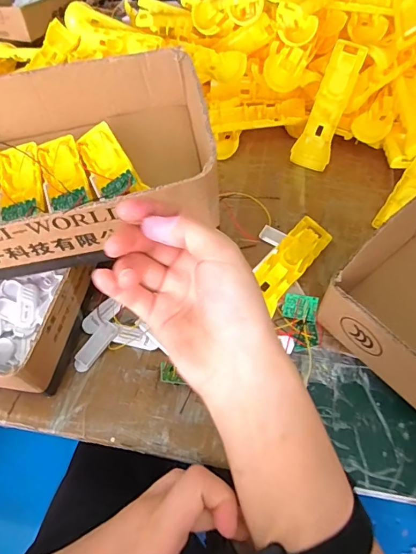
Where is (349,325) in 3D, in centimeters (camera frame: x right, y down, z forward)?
(13.6, 4.7, 41.0)

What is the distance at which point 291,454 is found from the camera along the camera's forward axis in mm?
219

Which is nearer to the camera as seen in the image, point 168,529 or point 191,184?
point 168,529

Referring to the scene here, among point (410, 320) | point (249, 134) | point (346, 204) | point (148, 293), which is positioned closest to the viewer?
point (148, 293)

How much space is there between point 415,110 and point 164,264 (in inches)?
18.31

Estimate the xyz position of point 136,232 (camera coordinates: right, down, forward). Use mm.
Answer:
(-42, -26, 252)

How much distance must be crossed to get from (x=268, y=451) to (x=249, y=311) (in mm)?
74

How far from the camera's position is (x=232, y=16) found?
62.9 cm

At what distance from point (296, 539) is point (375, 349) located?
0.715ft

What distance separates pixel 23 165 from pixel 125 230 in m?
0.287

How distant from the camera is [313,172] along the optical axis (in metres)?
0.603

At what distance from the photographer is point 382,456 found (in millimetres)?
397

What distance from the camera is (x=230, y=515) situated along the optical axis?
23.9 centimetres

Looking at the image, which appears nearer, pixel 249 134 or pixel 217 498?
pixel 217 498

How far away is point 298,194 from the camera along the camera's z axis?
57.3 cm

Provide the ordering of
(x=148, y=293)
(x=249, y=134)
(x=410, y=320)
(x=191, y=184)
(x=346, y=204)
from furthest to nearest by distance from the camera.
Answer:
1. (x=249, y=134)
2. (x=346, y=204)
3. (x=410, y=320)
4. (x=191, y=184)
5. (x=148, y=293)

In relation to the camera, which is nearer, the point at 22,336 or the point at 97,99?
the point at 22,336

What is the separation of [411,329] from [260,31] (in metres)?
0.470

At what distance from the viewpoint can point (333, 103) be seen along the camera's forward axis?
1.900ft

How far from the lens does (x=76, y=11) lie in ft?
2.273

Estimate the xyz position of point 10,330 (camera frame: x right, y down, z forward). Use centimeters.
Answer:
(-19.5, 5.3, 42.2)

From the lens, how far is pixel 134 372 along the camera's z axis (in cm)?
44.5
